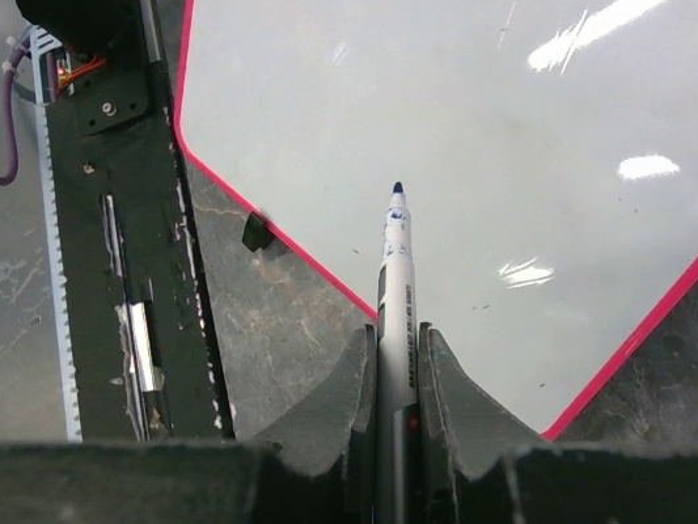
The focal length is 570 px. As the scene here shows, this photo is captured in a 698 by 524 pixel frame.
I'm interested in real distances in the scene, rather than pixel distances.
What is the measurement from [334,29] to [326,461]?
0.952 feet

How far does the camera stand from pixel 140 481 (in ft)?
0.11

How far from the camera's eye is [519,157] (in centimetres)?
26.6

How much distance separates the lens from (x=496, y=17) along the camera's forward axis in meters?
0.25

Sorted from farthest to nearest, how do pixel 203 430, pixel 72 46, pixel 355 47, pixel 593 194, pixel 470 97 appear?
pixel 72 46 → pixel 203 430 → pixel 355 47 → pixel 470 97 → pixel 593 194

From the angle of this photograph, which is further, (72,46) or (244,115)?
(72,46)

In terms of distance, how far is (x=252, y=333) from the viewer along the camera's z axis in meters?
0.42

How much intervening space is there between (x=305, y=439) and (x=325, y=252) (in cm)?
30.3

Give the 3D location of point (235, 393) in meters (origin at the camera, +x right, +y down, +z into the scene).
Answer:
(-0.081, 0.095, 0.416)

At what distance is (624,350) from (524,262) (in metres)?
0.06

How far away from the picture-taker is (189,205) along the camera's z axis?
47.3 centimetres

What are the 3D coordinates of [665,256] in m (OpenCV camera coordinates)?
(0.138, -0.003, 0.233)

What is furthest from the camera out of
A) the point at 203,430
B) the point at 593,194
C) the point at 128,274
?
the point at 128,274

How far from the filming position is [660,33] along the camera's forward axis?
20.9cm

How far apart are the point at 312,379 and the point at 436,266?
13.5 centimetres

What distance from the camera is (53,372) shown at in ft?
1.53

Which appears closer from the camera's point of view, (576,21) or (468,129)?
(576,21)

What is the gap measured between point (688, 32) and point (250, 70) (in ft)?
0.83

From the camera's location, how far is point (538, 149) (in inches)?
10.16

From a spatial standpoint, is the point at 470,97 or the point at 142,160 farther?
the point at 142,160

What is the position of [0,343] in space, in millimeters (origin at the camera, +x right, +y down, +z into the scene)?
(-283, 67, 490)

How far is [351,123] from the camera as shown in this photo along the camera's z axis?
32.9 centimetres

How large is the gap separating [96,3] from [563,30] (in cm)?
40.0
